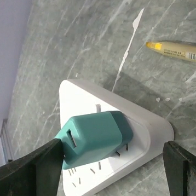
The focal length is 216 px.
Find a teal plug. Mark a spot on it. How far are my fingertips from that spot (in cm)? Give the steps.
Where the fingertips would meet: at (118, 143), depth ≈ 14.9 cm
Teal plug: at (94, 138), depth ≈ 13.7 cm
Forward = object depth - fingertip depth = 13.7 - 14.9 = -1.2 cm
Right of the fingertips ≈ -1.5 cm
Down from the fingertips ≈ -0.4 cm
Total distance = √(forward² + right² + down²) = √((-1.2)² + (-1.5)² + (-0.4)²) = 2.0 cm
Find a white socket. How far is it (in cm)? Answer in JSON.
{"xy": [147, 126], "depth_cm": 15.2}
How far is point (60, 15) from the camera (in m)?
0.40
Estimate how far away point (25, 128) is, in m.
0.52
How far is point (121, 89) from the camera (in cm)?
23.3
